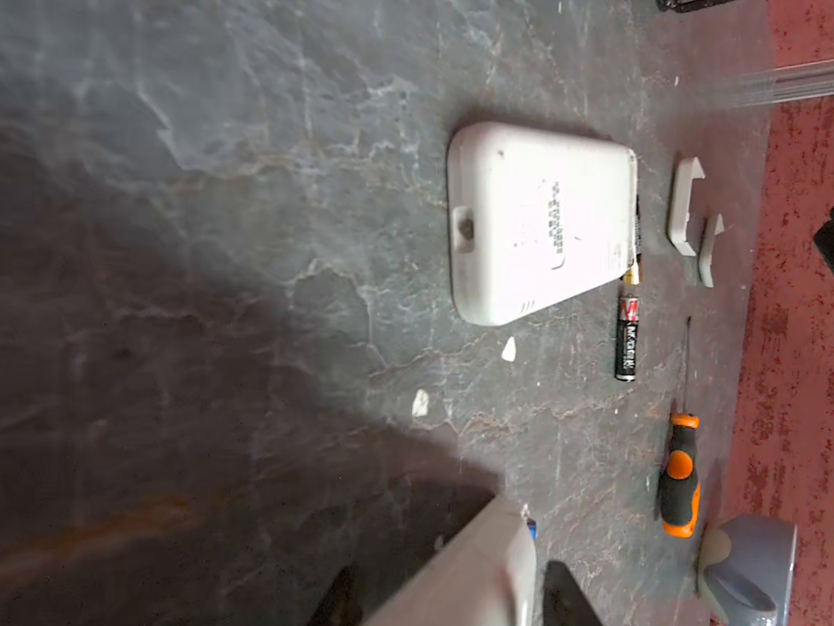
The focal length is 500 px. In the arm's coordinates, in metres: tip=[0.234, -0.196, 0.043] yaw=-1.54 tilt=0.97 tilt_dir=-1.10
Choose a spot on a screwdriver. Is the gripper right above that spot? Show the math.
Screwdriver: pixel (676, 493)
Spot straight below the gripper: (326, 533)
Offset right in the picture ≈ 0.289 m
Offset up in the picture ≈ -0.097 m, ignoring height (the point only appears above the landing spot because of the viewpoint)
Picture right, in the arm's axes = (cos(yaw), sin(yaw)) = (cos(-1.54), sin(-1.54)) = (0.031, -1.000)
Picture up, in the arm's axes = (-sin(yaw), cos(yaw)) = (1.000, 0.031)
Move = offset right * picture right + offset up * picture up = 0.289 * (0.031, -1.000) + (-0.097) * (1.000, 0.031) = (-0.088, -0.292) m
Goal = tip + move = (0.234, -0.196) + (-0.088, -0.292) = (0.146, -0.488) m
Length of the move = sqrt((-0.088)^2 + (-0.292)^2) = 0.305 m
Lined up (within 0.02 m)? 0.305 >= 0.02, so no
